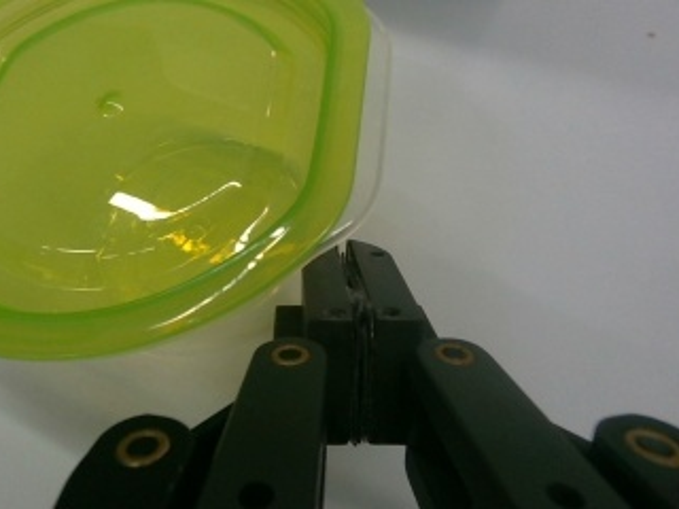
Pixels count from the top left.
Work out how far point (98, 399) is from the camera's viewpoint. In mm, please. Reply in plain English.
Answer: Point (98, 399) lies at roughly 129mm from the camera.
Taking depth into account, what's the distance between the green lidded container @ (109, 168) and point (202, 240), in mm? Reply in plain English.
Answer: A straight line from the green lidded container @ (109, 168) to point (202, 240) would be 53mm long.
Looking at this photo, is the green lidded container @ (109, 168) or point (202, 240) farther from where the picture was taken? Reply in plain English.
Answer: Of the green lidded container @ (109, 168) and point (202, 240), the more distant from the viewpoint is the green lidded container @ (109, 168).
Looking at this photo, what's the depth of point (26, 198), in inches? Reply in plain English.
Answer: The camera is separated from point (26, 198) by 6in.
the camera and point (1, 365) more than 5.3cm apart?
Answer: Yes.
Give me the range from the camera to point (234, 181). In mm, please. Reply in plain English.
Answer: Point (234, 181) is at a depth of 149mm.
